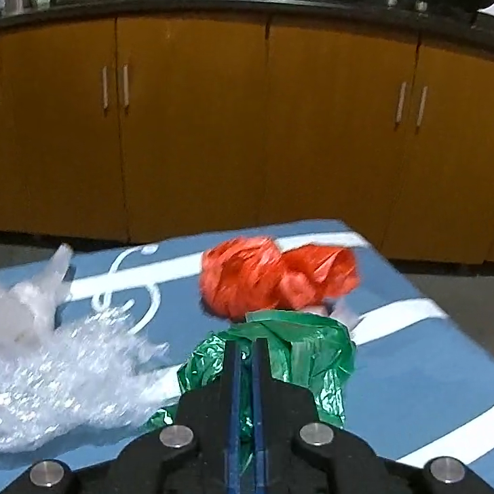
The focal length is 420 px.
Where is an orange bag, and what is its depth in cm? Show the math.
Pixel: (243, 273)
Edge pixels: (200, 284), (354, 259)
Apparent size = sqrt((354 - 200)^2 + (284 - 259)^2) = 156 px
Real size: about 12.4 cm
Distance = focal length * real size / apparent size = 420 * 12.4 / 156 = 33.4 cm
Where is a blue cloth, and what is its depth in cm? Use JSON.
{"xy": [402, 389], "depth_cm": 28.4}
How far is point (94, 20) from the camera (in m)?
0.90
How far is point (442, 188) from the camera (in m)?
1.09
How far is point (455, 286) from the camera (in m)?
1.22
